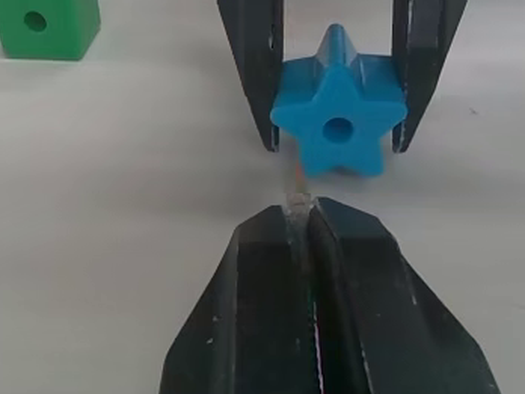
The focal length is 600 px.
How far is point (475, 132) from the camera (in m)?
0.180
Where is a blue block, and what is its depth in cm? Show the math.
Pixel: (340, 101)
Endpoints: (309, 173), (359, 55)
Size in pixels = √((359 − 309)² + (173 − 55)²) = 128 px
Actual size ≈ 3.3 cm
Distance from the camera = focal length × actual size / size in pixels = 600 × 3.3 / 128 = 15.5 cm
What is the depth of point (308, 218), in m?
0.093
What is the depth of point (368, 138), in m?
0.149
